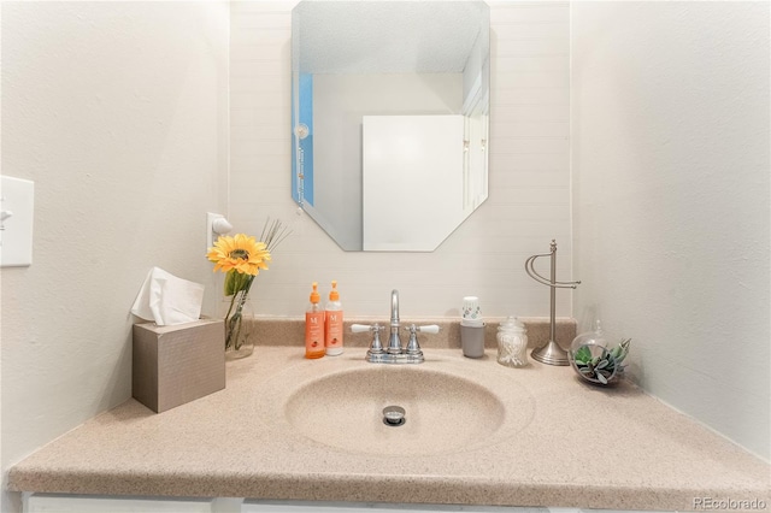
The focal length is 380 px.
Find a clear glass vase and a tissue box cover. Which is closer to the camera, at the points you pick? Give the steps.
Clear glass vase: pixel (239, 326), depth ≈ 93.9 cm
Tissue box cover: pixel (177, 363), depth ≈ 69.6 cm
Comparison: 69.6 < 93.9
Closer: tissue box cover
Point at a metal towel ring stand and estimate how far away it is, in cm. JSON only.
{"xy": [551, 346], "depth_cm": 94.0}
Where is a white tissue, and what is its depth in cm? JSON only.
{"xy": [168, 299], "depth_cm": 74.4}
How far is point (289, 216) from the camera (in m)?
1.075
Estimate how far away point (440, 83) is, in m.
1.065
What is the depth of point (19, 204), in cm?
55.7
